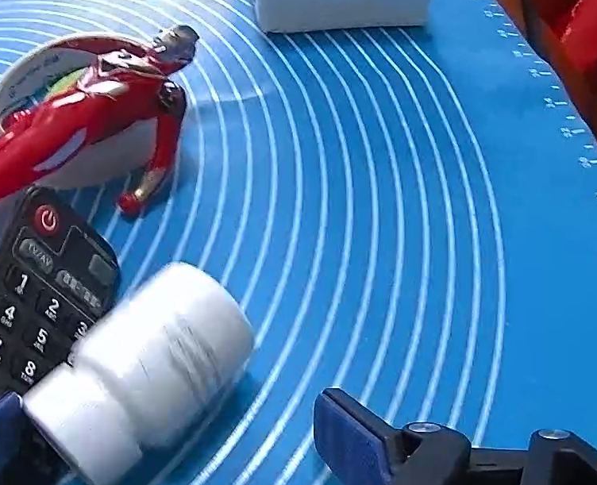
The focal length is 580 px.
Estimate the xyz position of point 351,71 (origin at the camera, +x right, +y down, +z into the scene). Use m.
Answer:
(0.028, -0.082, 0.282)

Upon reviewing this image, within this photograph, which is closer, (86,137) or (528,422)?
(528,422)

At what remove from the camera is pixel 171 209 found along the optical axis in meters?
0.23

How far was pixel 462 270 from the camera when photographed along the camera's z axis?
0.22m

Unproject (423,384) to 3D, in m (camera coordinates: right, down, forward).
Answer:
(0.042, 0.046, 0.189)

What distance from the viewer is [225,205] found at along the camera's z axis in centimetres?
23.0

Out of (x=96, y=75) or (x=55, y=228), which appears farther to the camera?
(x=96, y=75)

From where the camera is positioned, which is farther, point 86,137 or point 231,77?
point 231,77

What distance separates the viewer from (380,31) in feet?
0.99

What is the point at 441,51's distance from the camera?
0.29 m

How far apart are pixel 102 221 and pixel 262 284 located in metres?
0.07

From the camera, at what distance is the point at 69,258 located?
0.18 meters

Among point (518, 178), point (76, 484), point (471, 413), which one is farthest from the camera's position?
point (518, 178)

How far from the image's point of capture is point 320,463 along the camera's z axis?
17.2 cm

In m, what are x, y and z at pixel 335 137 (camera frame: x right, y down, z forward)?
(0.017, -0.045, 0.253)

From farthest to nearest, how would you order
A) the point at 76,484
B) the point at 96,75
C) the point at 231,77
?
1. the point at 231,77
2. the point at 96,75
3. the point at 76,484

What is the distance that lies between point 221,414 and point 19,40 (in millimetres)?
249

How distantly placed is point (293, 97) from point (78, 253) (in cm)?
13.1

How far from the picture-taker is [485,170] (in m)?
0.25

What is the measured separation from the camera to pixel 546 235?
0.23 meters

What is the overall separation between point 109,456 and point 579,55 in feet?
2.62

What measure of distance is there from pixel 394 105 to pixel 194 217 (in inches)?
4.28

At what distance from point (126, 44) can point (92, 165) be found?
74 millimetres
